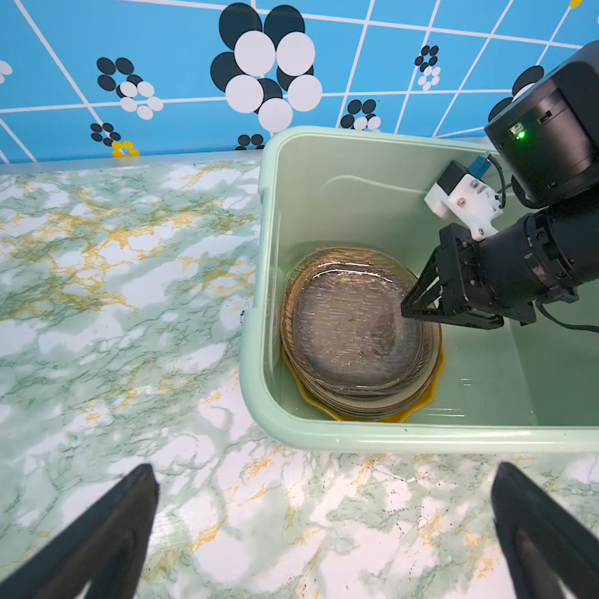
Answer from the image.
Query: State the distance between the gripper fingertips and the plates at (357, 329).
Result: roughly 30.3 centimetres
